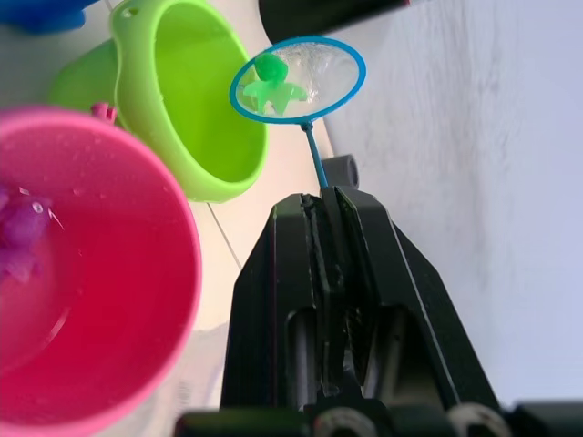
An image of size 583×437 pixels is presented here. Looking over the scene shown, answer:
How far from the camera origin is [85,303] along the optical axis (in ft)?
0.59

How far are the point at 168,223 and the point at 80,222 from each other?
0.04 metres

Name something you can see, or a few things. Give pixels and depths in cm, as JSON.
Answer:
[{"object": "green fish", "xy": [274, 84], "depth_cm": 20.2}]

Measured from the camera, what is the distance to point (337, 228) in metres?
0.07

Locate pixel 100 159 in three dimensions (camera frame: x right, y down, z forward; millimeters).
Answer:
(-80, -23, 149)

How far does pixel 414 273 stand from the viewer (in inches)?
2.47

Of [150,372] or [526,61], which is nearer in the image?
[150,372]

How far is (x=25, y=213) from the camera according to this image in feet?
0.52

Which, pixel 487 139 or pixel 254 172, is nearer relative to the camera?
pixel 254 172

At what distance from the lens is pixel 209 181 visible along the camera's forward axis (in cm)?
19.3

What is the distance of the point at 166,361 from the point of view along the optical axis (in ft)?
0.50

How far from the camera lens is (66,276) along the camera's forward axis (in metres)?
0.18

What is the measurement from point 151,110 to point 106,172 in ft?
0.12

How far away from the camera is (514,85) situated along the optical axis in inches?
23.49

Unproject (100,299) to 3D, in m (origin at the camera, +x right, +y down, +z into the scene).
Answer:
(-0.097, 0.042, 0.180)

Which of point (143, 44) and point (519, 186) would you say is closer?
point (143, 44)

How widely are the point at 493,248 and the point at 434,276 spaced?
83.7cm

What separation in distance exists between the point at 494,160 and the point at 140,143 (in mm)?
704
